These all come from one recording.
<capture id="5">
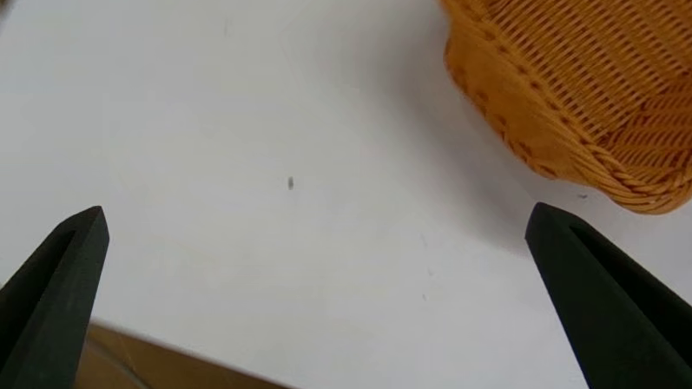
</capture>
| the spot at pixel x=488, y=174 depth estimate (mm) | 408 |
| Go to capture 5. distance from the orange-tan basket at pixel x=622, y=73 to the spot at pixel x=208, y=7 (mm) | 305 |
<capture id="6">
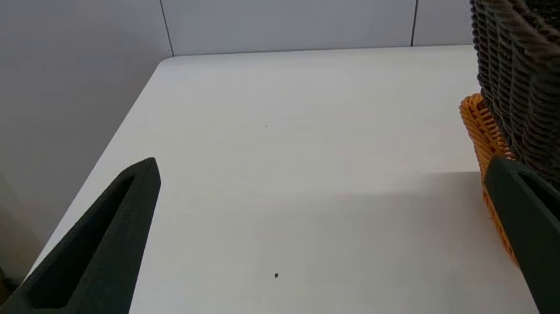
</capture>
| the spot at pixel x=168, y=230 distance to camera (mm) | 414 |
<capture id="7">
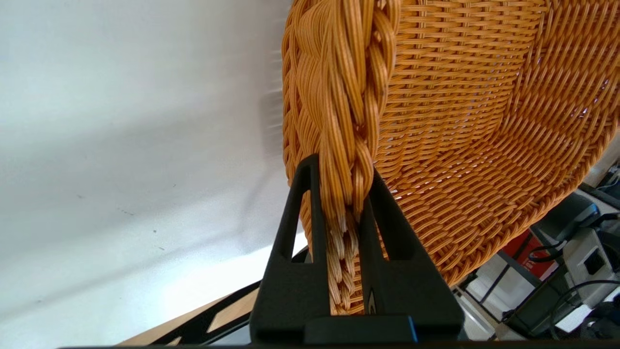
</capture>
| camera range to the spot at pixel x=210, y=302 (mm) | 256 |
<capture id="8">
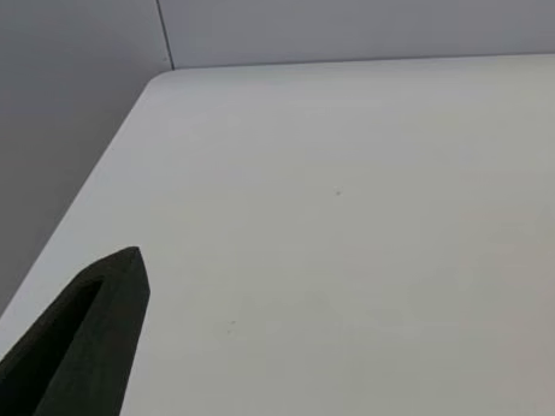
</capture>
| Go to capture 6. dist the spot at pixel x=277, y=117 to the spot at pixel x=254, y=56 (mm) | 212 |
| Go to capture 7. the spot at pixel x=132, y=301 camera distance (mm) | 212 |
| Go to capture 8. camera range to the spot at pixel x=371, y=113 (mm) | 665 |
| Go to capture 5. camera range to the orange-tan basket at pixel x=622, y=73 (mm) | 444 |
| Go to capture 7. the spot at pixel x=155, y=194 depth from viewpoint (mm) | 176 |
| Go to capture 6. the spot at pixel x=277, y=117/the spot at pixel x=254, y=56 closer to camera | spot at pixel x=277, y=117 |
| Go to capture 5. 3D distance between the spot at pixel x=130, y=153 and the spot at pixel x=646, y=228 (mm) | 365 |
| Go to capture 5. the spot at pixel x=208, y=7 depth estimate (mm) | 394 |
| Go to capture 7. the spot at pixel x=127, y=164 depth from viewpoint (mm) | 158 |
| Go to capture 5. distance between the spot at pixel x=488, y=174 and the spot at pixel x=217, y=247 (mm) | 195 |
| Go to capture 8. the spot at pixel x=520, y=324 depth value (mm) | 420 |
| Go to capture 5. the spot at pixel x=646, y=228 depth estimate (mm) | 426 |
